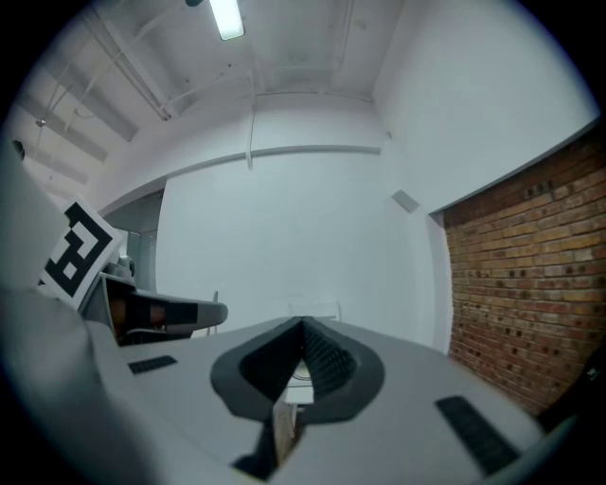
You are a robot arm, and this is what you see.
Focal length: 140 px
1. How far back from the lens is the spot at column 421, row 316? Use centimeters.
87.7
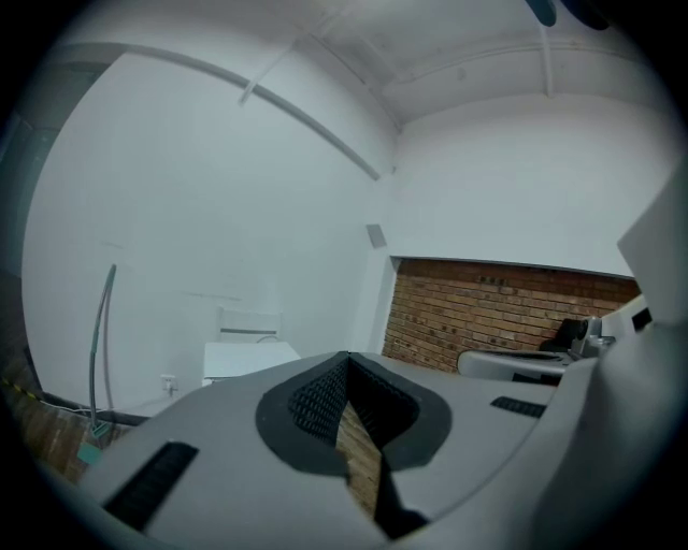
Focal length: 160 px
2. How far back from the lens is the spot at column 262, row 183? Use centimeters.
77.4
